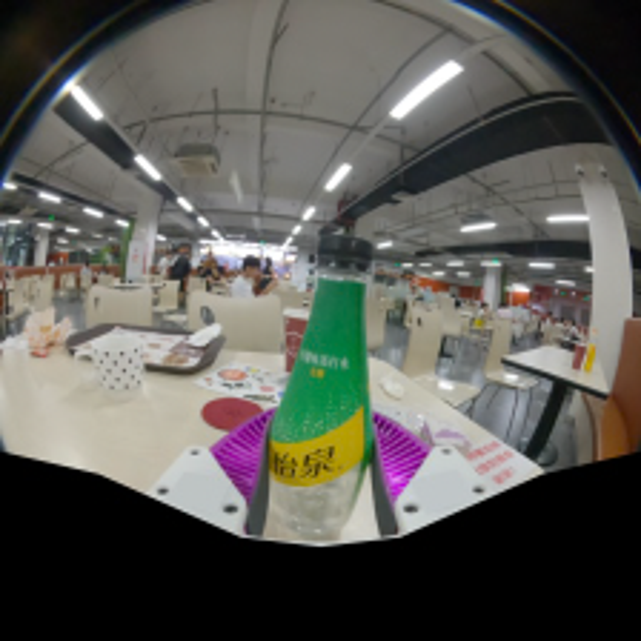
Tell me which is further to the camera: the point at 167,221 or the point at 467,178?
the point at 167,221

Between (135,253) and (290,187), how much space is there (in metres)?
4.719

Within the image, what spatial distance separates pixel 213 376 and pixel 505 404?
2823 millimetres

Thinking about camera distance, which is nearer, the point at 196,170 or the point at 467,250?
the point at 196,170

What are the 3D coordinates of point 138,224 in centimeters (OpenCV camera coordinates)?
(-524.0, -270.1, 528.4)

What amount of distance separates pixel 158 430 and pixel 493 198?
19.687 ft

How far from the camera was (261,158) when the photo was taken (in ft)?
13.525

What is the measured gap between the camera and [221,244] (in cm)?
690.9

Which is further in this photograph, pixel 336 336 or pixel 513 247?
pixel 513 247

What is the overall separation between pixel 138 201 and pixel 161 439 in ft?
25.907

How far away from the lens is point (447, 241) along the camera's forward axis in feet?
22.434

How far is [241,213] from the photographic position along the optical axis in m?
6.849

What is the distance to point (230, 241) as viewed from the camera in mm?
6979

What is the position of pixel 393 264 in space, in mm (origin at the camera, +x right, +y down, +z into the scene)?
(2269, -1731, 7615)

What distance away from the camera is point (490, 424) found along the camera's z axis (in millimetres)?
1655

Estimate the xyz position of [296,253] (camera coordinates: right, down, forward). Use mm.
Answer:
(-787, -1998, 7391)

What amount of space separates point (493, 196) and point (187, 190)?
288.78 inches

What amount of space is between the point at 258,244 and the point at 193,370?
736.5 centimetres

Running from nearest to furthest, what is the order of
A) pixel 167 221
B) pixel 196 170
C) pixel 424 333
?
1. pixel 424 333
2. pixel 196 170
3. pixel 167 221

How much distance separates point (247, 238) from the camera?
7.115m

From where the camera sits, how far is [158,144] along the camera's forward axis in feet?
10.073

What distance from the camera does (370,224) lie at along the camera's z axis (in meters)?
6.430

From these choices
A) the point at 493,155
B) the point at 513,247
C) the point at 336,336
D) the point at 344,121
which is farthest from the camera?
the point at 513,247
